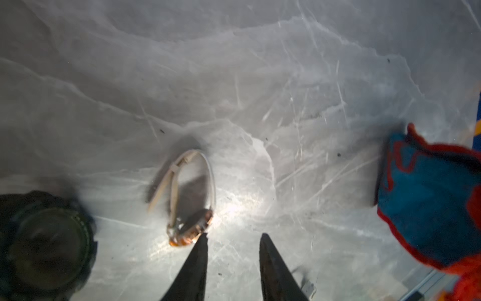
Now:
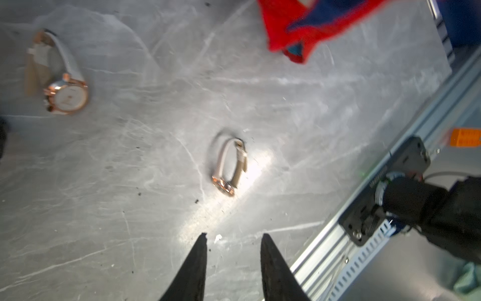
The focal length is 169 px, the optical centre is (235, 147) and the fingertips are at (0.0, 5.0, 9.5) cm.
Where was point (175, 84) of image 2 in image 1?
[281, 218]
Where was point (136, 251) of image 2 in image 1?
out of view
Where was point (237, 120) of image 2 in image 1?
[313, 260]
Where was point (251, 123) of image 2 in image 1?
[322, 264]
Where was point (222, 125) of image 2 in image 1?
[300, 263]
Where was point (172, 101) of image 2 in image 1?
[272, 233]
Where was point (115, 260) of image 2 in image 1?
out of view
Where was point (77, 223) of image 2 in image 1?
out of view
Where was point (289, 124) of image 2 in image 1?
[347, 270]
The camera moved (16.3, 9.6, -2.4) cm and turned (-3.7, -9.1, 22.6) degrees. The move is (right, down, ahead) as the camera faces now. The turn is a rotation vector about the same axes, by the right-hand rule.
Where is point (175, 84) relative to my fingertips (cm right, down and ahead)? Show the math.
In image 1: (281, 218)
Lens distortion: small
Corrected for the turn = (281, 218) rotated by (3.7, 9.1, -22.6) degrees = (333, 181)
Shift in x = 333 − 175 = 158 px
Pixels from centre = 333 − 235 = 98 px
Depth = (focal length × move right − pixels from centre × move ahead) / shift = (169 × 16.3 − 98 × (-2.4)) / 158 = (2754.7 − (-235.2)) / 158 = 2989.9 / 158 = 18.9 cm
Right of the camera ≈ -6.7 cm
Down from the camera ≈ -6.6 cm
Offset = (right, down, depth) − fingertips = (-6.7, -6.6, 18.9) − (0.0, 5.0, 9.5) = (-6.7, -11.6, 9.4) cm
Between the fingers? no
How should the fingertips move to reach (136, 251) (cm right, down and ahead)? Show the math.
In image 1: out of view, so can't triangulate
Depth by eye ≈ 20.7 cm
Right of the camera ≈ -12.1 cm
Down from the camera ≈ 11.9 cm
Offset = (right, down, depth) − fingertips = (-12.1, 11.9, 20.7) − (0.0, 5.0, 9.5) = (-12.1, 6.9, 11.2) cm
Between the fingers? no
